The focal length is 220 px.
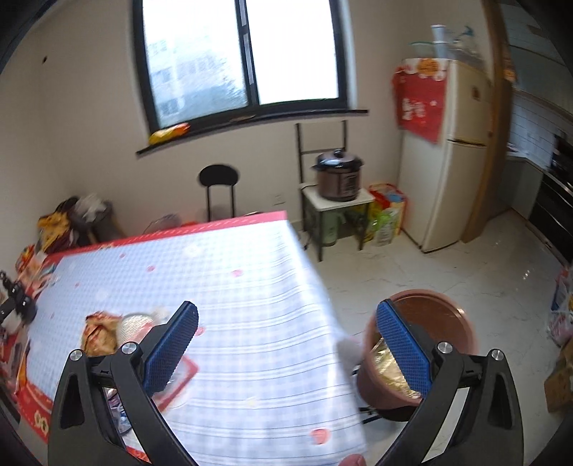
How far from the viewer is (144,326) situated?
1.028 feet

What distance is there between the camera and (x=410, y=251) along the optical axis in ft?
4.862

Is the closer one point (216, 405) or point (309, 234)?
point (216, 405)

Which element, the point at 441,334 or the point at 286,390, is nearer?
the point at 286,390

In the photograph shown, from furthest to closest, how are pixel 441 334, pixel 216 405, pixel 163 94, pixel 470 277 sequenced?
pixel 470 277 > pixel 163 94 > pixel 441 334 > pixel 216 405

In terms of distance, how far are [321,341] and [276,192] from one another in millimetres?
1364

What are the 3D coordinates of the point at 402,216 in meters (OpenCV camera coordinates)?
(0.917, -0.169, 1.553)

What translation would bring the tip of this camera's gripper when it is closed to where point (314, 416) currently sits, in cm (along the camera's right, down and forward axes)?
(3.9, 20.5, 9.5)

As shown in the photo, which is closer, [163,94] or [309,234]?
[163,94]

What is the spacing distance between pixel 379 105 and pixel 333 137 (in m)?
0.454

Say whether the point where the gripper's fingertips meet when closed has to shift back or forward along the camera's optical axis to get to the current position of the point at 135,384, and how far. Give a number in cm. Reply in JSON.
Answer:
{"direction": "back", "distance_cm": 8.5}

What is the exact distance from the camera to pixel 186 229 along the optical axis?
0.670m

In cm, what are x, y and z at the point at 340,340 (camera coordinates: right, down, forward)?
(8.5, 15.8, 30.8)

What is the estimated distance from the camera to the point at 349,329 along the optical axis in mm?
1078

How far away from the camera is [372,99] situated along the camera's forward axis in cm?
127.2

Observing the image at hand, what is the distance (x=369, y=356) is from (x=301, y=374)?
13.6cm

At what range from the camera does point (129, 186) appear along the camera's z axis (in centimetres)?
121.4

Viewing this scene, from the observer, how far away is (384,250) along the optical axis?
153.0cm

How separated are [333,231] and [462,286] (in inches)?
41.47

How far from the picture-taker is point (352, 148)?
146.9cm

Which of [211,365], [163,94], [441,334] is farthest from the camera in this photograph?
[163,94]

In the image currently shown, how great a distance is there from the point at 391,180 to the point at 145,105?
196.9 centimetres

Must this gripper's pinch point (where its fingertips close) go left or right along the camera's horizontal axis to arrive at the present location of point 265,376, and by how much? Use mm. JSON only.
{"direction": "left", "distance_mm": 32}

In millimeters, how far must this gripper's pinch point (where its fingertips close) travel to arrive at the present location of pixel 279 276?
339

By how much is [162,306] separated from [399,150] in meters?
1.874

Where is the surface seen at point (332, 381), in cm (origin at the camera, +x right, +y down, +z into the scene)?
(6.5, 19.8, 25.3)

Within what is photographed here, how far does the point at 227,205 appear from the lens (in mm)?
1519
